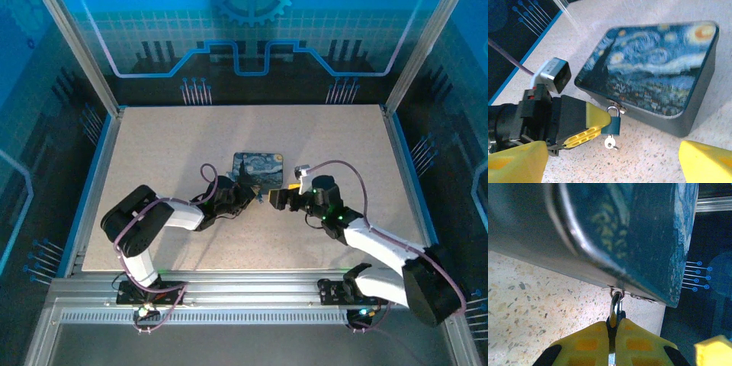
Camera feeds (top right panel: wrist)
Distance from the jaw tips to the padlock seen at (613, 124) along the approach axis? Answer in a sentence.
The remaining forward travel before the fingers are even with the padlock seen at (613, 124) is 8.9 centimeters.

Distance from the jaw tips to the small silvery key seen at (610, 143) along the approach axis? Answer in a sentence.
The remaining forward travel before the fingers are even with the small silvery key seen at (610, 143) is 8.4 centimeters.

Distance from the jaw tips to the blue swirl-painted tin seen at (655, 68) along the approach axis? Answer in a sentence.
The remaining forward travel before the fingers are even with the blue swirl-painted tin seen at (655, 68) is 10.3 centimeters.

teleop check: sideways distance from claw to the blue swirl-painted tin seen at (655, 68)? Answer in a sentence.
The sideways correction needed to align the end effector with the blue swirl-painted tin seen at (655, 68) is 5.2 centimeters right.

